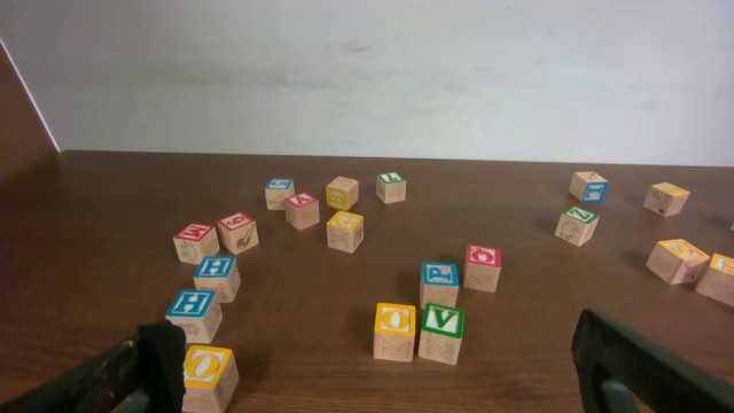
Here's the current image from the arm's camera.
Operator: Which is the more faraway one, pixel (x=32, y=310) or pixel (x=543, y=374)? Return JSON.
Robot: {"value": "pixel (x=32, y=310)"}
Operator: i need the depth for pixel (x=226, y=25)
Report lengths in millimetres. Return JSON.
Robot: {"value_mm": 535}
Operator: Of the two, pixel (x=679, y=160) and pixel (x=543, y=202), which one is farther back? Return JSON.
Robot: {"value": "pixel (x=679, y=160)"}
